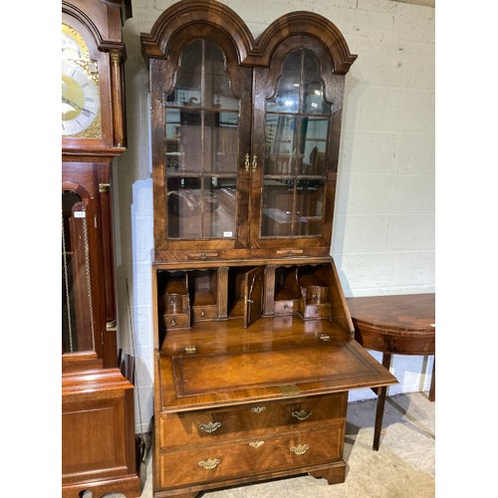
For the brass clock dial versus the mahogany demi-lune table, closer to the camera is the brass clock dial.
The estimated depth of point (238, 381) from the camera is 2.16 metres.
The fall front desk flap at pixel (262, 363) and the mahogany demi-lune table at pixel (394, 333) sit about 0.71 metres from each other.
